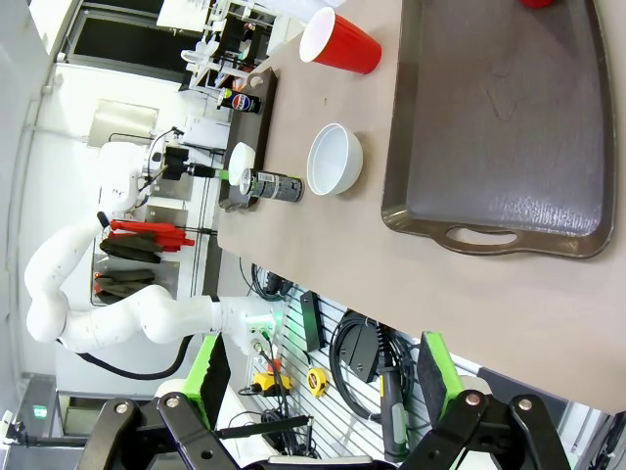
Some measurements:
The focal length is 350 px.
- distance camera point (208, 226)
I need it in inches. A rough figure will do. Answer in JSON.
- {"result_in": 157}
- For this image, determine the depth of point (96, 388). I need it in inches. A rough figure will do. Answer in JSON.
- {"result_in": 133}
- What's the distance from my viewpoint to point (164, 41)? I need it in inches. A rough figure will do. Answer in JSON.
- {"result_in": 125}
- I want to know how far point (600, 128) is from the camera. I need it in inches. A rough figure will do. Answer in JSON.
- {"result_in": 9}
- Point (534, 134) is how far from the camera? I need it in inches. A rough figure will do. Answer in JSON.
- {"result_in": 11}
